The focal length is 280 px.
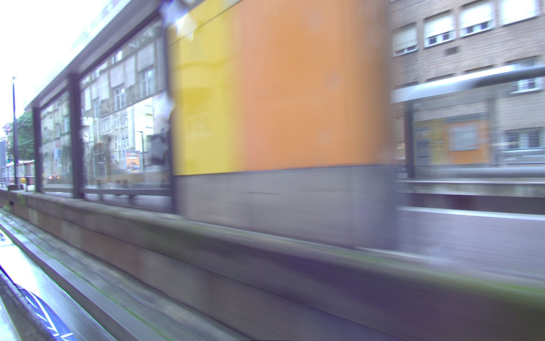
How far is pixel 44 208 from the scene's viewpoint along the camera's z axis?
20.3ft

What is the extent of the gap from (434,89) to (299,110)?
743mm

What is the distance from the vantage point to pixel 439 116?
4.67 feet

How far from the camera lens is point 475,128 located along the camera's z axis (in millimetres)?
1342

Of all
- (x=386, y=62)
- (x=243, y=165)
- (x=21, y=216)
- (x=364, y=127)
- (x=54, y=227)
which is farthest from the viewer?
(x=21, y=216)

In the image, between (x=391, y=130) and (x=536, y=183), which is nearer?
(x=536, y=183)

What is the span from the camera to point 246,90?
1975mm

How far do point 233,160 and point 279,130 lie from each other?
0.62 meters

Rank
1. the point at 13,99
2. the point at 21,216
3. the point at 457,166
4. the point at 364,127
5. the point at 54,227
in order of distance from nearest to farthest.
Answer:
the point at 457,166 → the point at 364,127 → the point at 54,227 → the point at 21,216 → the point at 13,99

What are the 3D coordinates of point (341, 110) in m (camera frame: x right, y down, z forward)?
(0.41, -0.32, 1.57)

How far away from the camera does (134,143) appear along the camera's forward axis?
138ft

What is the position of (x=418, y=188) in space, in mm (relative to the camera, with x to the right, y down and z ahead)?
(781, 95, 1474)

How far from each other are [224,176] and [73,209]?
390 cm

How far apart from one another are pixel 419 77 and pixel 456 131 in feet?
1.05

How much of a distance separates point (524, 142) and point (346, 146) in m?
0.77

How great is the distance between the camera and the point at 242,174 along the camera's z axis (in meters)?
2.10

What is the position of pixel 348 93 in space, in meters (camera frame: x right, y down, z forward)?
(0.44, -0.40, 1.56)

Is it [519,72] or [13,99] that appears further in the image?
[13,99]

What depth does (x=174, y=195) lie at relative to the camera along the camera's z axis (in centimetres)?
625

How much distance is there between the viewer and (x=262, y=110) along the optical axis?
1988 mm

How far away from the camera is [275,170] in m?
2.09

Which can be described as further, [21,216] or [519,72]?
[21,216]

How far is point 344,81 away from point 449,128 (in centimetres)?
57
